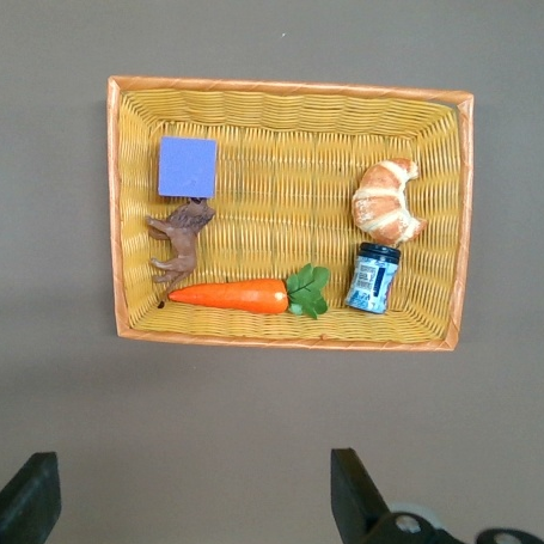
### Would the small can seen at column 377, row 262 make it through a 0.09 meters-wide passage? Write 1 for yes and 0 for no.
1

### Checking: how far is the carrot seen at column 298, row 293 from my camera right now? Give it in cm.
54.7 centimeters

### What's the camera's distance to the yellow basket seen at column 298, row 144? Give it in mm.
552 millimeters

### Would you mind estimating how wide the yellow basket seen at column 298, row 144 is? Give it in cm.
39.2 centimeters

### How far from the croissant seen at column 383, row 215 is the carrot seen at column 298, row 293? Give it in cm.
13.0 centimeters

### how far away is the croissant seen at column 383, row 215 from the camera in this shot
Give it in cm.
52.1 centimeters

